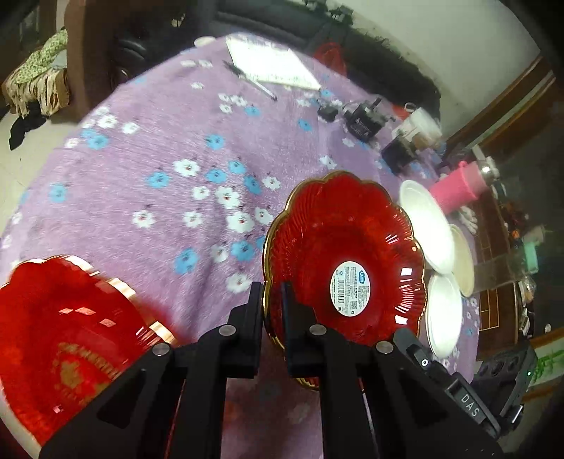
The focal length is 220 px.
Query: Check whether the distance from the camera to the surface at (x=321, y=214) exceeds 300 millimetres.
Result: No
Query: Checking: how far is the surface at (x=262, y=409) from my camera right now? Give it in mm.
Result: 143 millimetres
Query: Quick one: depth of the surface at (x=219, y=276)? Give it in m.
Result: 0.179 metres
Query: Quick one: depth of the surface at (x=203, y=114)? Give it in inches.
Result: 9.5 inches
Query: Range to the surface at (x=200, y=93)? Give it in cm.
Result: 25.4 centimetres
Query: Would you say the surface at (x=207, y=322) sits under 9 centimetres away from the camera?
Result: No
